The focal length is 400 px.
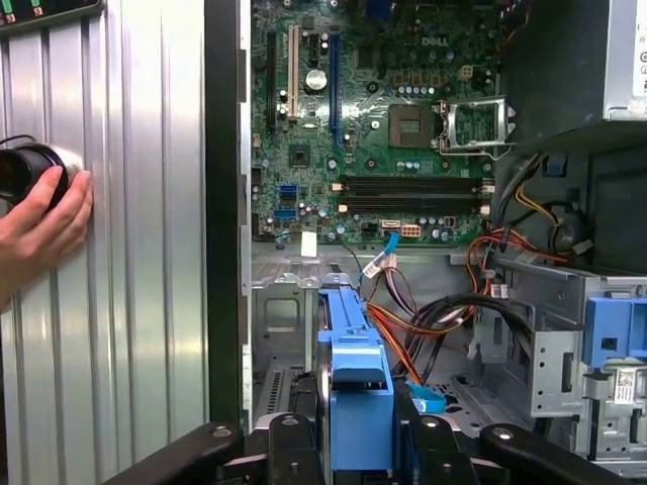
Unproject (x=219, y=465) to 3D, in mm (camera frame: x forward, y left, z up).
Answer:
(98, 26, -54)

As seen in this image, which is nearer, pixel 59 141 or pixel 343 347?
pixel 343 347

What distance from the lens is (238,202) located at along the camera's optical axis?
0.808ft

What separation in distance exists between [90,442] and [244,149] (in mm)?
381

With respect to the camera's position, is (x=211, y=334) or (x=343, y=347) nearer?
(x=343, y=347)

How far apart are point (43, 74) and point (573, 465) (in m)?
0.511

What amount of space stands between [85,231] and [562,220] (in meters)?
0.493

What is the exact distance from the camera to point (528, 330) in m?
0.316

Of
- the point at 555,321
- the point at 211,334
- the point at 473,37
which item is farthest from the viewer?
the point at 473,37

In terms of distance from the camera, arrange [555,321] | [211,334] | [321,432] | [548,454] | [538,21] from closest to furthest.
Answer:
[548,454] → [321,432] → [211,334] → [555,321] → [538,21]

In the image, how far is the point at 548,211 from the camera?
358 mm

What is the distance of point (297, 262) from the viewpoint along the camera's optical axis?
0.385 meters

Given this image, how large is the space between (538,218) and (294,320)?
0.279 m

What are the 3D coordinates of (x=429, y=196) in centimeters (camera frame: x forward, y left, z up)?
(40.1, -10.6, 5.1)

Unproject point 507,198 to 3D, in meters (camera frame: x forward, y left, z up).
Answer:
(0.398, -0.184, 0.049)

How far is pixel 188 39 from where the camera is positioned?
0.399 meters

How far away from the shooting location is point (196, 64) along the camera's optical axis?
40.1 cm

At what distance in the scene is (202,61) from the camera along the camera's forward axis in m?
0.401

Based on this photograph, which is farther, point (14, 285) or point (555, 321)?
point (14, 285)

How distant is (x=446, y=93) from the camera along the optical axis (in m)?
0.395

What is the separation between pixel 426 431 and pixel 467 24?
408 mm

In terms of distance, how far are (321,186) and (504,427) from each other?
0.314 meters

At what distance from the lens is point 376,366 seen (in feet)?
0.432
